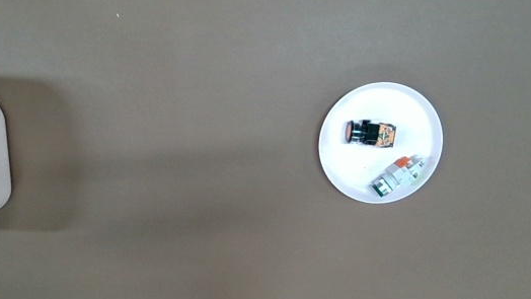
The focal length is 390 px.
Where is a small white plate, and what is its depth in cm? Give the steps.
Position in the image: (351, 165)
Edge pixels: (319, 142), (442, 142)
Apparent span = 442 - 319 = 123 px
True span ≈ 18.5 cm
Depth = focal length · true span / apparent span = 390 · 18.5 / 123 = 58.7 cm
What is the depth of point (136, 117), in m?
0.628
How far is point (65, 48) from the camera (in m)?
0.611
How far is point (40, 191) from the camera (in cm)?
66.5
